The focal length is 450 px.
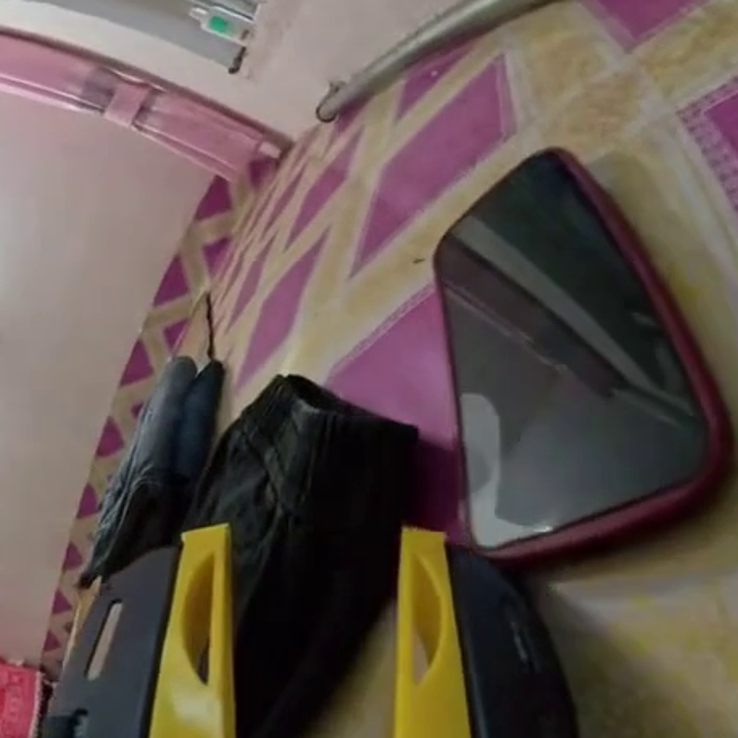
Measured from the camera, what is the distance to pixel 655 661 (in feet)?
0.282

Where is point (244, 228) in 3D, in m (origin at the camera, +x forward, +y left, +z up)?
(1.619, 0.426, 0.522)

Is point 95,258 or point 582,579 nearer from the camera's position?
point 582,579

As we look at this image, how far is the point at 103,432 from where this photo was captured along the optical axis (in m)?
2.011

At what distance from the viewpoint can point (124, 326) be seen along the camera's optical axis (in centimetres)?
194.3

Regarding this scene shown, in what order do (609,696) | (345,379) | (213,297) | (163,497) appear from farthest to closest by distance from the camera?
1. (213,297)
2. (163,497)
3. (345,379)
4. (609,696)

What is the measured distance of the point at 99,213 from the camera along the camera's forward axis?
70.54 inches

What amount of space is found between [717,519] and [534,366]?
0.268 feet

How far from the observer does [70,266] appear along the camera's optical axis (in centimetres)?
180.3

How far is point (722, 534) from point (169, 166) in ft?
7.168

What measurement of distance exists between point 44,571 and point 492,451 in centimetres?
292.1

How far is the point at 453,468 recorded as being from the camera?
0.616ft

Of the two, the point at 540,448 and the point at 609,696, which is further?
the point at 540,448

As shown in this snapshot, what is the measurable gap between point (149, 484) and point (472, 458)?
406 mm

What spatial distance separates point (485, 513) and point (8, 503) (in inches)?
107.06

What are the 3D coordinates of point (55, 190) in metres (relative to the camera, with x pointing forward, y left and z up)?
(1.703, 1.289, 0.887)

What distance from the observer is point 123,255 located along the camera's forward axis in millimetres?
1870

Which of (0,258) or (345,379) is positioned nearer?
(345,379)

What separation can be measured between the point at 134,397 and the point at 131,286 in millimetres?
524

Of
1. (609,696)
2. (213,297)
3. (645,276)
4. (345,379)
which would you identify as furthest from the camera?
(213,297)

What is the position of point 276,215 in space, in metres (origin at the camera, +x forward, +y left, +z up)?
(1.051, 0.201, 0.363)

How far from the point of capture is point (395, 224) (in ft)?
1.259

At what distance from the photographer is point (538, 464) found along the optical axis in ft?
0.457
